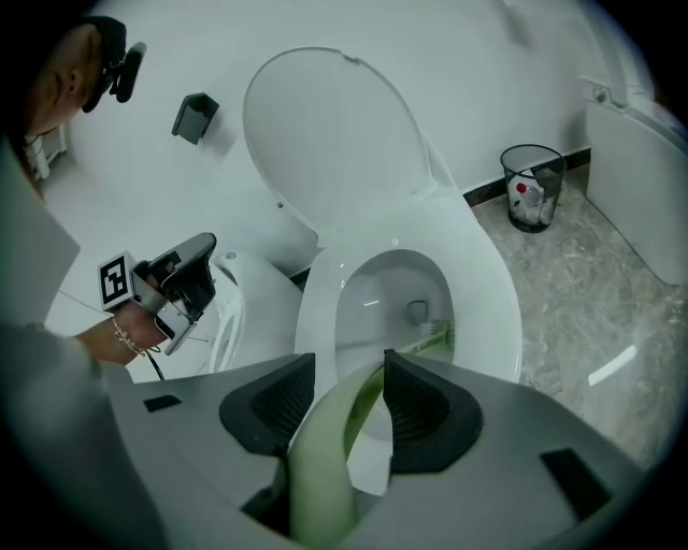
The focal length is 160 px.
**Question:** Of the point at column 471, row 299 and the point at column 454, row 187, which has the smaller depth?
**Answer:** the point at column 471, row 299

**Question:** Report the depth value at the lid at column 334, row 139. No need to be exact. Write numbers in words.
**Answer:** twenty-seven centimetres

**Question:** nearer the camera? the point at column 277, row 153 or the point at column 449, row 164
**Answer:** the point at column 277, row 153

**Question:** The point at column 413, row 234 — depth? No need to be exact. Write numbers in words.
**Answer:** twenty-seven centimetres

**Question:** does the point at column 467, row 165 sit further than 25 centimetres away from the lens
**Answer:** yes

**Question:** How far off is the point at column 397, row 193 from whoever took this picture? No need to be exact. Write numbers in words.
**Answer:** thirty-two centimetres

